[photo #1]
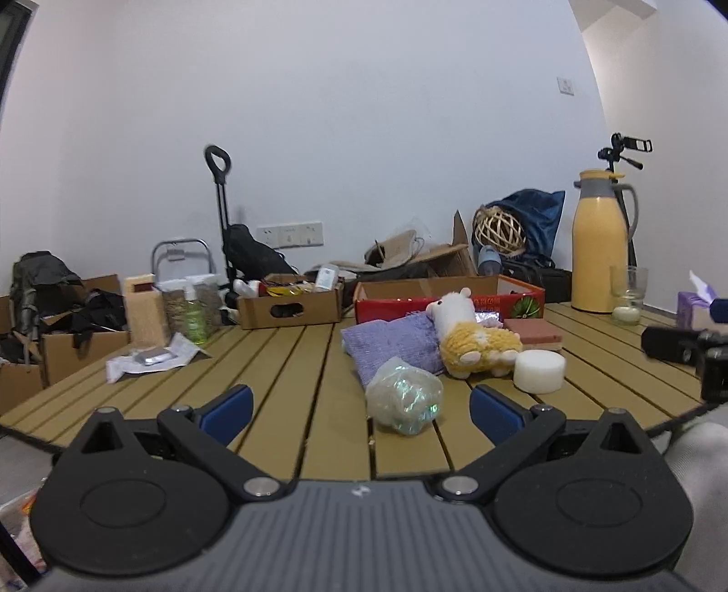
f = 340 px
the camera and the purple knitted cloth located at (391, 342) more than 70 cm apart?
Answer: no
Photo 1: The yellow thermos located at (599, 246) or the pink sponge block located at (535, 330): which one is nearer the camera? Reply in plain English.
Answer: The pink sponge block is closest.
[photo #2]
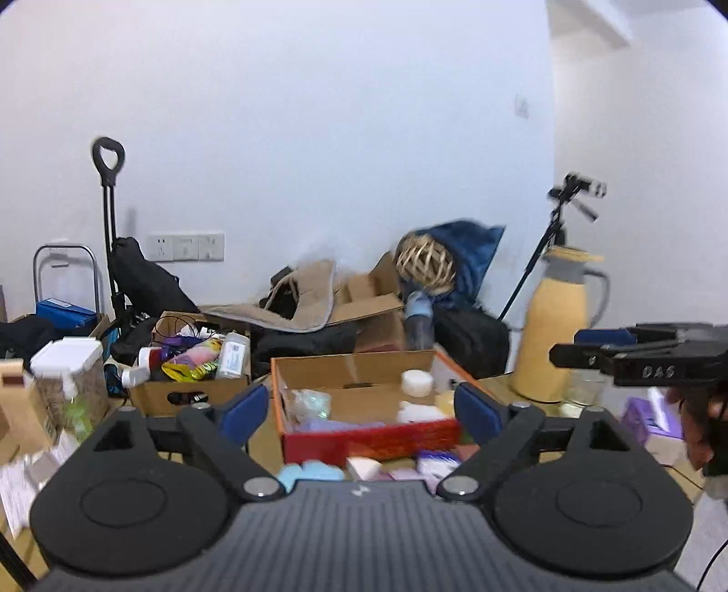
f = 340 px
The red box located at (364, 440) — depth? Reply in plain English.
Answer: It's about 41.3 cm away.
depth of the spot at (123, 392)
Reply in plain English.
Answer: The depth is 51.9 cm.
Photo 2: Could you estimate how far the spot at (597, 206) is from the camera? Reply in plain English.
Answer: I'd say 145.9 cm.
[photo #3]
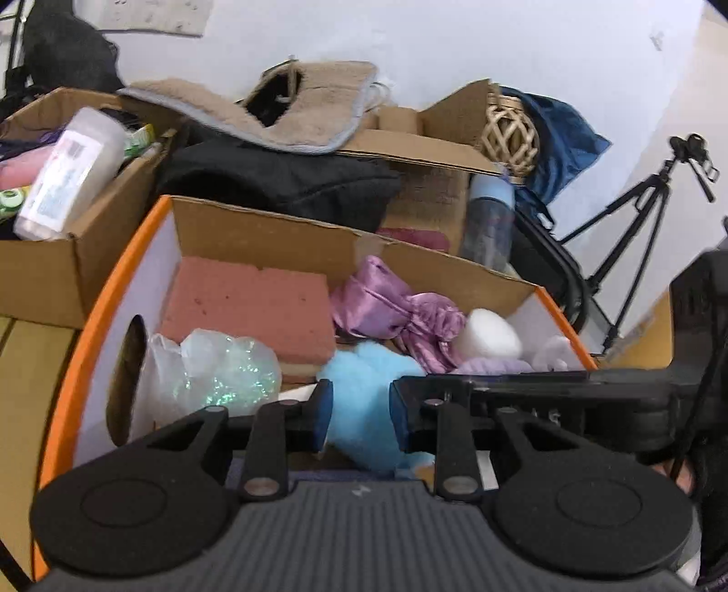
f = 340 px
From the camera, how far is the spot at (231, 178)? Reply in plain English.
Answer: Maybe 23.6 cm.
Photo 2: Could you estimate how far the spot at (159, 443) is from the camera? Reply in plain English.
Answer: That's 8.3 cm.
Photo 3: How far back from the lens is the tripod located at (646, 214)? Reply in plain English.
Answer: 66.2 cm or so.
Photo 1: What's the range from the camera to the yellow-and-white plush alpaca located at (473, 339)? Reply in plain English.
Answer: Around 36.8 cm.
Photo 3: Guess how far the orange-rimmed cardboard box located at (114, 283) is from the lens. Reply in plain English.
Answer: 11.5 cm or so.
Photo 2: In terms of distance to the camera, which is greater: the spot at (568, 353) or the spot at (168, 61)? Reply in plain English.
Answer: The more distant is the spot at (168, 61).
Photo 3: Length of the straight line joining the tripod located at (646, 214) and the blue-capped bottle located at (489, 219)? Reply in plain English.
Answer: My estimate is 66.4 cm.
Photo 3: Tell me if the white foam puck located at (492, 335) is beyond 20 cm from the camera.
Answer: yes
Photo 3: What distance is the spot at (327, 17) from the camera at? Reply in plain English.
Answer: The camera is 49.1 cm from the spot at (327, 17).
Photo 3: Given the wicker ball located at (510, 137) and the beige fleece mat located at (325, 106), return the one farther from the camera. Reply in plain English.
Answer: The wicker ball is more distant.
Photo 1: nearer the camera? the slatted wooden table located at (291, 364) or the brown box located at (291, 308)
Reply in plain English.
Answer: the slatted wooden table
